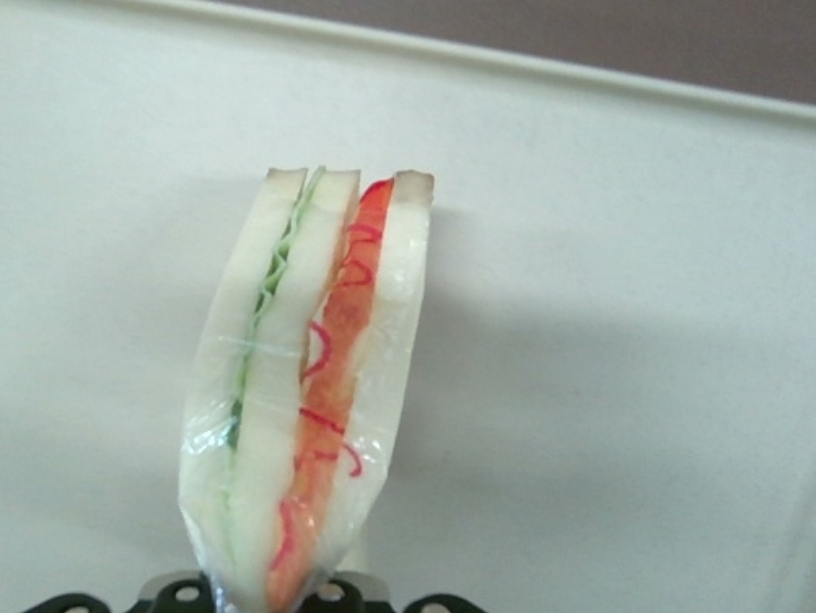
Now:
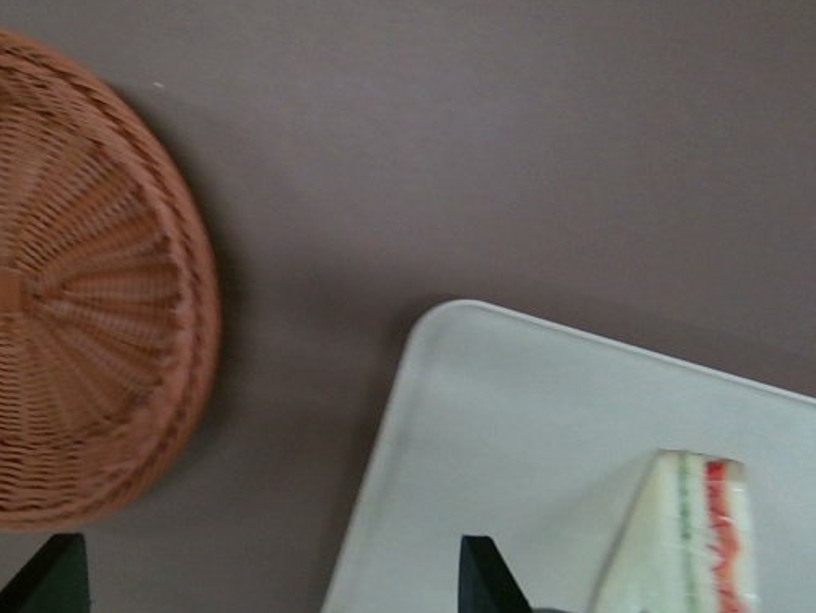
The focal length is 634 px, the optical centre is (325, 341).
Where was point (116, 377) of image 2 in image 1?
out of view
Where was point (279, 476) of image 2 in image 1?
out of view
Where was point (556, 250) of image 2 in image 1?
out of view
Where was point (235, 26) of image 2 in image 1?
out of view
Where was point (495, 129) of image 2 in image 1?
out of view
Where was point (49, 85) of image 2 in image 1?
out of view
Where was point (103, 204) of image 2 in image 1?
out of view
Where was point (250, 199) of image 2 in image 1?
out of view
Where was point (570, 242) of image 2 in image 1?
out of view
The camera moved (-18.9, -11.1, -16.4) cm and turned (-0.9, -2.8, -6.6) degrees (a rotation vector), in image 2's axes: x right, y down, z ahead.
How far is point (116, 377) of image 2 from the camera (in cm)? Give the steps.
In image 1: out of view, so can't triangulate
Depth ≈ 40.3 cm
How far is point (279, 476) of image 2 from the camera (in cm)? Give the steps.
In image 1: out of view, so can't triangulate
Depth ≈ 41.9 cm
